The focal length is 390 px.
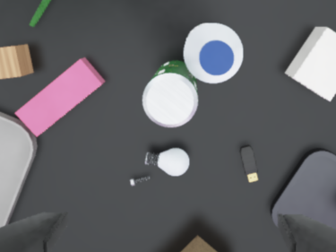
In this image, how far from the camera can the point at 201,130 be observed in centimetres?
51.2

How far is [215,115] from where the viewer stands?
506 mm

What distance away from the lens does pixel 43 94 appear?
0.491m

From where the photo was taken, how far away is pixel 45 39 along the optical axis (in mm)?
494

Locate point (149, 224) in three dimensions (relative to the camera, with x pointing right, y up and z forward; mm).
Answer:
(-25, -137, 552)

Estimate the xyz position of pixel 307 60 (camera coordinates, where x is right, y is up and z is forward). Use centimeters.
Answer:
(16.4, 7.6, 43.6)

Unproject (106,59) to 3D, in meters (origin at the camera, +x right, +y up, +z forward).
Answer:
(-0.077, 0.085, 0.495)

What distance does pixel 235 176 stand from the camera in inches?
20.72

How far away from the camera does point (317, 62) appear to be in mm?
436

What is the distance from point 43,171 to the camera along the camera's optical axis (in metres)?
0.540

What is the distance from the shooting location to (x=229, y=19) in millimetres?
472

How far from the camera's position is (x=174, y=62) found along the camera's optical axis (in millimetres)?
464
